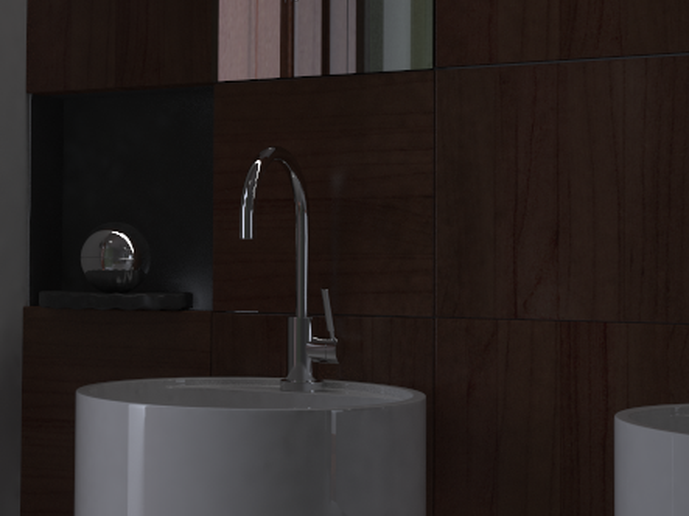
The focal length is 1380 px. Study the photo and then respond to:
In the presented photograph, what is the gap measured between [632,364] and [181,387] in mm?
566

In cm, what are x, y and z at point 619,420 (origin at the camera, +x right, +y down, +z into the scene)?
(27, 16, 142)

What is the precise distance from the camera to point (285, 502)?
1.45 metres

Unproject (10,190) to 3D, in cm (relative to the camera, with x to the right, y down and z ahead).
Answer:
(-49, -10, 198)

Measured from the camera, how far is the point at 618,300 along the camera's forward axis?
1.71 meters

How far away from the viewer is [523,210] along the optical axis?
1.75m

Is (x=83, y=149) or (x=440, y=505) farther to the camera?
(x=83, y=149)

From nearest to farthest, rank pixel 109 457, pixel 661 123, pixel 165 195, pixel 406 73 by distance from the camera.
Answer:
pixel 109 457, pixel 661 123, pixel 406 73, pixel 165 195

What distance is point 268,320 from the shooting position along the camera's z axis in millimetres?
1869

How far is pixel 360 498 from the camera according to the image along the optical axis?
1.49 meters

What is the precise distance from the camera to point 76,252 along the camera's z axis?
211 centimetres

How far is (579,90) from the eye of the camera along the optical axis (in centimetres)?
172

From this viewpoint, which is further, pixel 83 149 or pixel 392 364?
pixel 83 149

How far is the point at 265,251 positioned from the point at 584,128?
1.47 feet

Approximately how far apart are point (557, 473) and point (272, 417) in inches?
17.6

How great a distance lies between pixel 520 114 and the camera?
1.75m

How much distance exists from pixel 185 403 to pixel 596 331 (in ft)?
1.73

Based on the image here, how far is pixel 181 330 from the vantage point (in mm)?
1917

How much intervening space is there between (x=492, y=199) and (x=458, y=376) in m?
0.23

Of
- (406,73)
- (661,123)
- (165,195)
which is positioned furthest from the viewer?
(165,195)

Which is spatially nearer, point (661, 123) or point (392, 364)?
point (661, 123)

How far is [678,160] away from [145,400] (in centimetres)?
72

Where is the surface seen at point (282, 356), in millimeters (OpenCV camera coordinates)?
(-84, 132, 1861)
